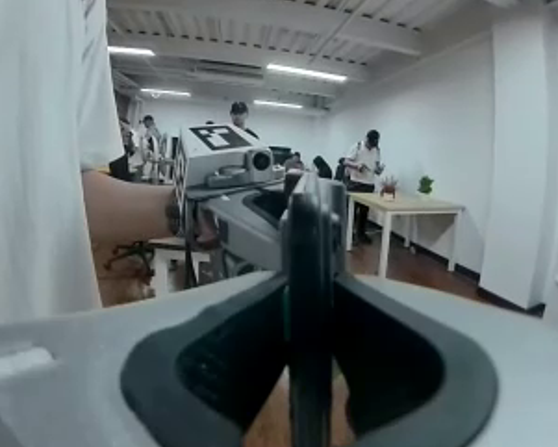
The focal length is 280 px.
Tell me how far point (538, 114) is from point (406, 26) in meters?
2.029

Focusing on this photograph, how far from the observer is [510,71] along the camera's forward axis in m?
1.556

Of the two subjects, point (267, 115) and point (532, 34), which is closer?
point (532, 34)

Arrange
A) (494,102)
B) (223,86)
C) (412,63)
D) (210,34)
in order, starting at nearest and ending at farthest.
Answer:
(494,102)
(412,63)
(210,34)
(223,86)

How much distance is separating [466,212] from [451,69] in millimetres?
1571

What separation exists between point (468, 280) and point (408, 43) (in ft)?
9.149

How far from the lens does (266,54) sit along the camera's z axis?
12.656 feet

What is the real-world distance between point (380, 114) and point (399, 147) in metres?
0.757

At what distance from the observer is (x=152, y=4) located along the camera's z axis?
7.359 feet

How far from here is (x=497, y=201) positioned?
1.923 meters

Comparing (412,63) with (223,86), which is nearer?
(412,63)

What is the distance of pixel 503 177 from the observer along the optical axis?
1.838 metres

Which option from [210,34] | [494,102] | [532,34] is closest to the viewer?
[532,34]

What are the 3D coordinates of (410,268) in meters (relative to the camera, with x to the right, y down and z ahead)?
(1.381, 0.532, 2.890)

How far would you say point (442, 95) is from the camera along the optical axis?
8.503ft

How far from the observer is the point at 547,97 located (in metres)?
1.310

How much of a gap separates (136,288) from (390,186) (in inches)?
100.42

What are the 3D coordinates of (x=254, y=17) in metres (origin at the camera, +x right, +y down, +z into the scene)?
(-0.312, -2.126, 2.411)

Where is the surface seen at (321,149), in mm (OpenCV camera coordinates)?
(766, -1316, 4878)

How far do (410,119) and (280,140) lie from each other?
231.8 cm

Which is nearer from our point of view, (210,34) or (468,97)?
(468,97)

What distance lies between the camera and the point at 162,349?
0.077 m

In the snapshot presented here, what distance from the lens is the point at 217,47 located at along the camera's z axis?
3749mm
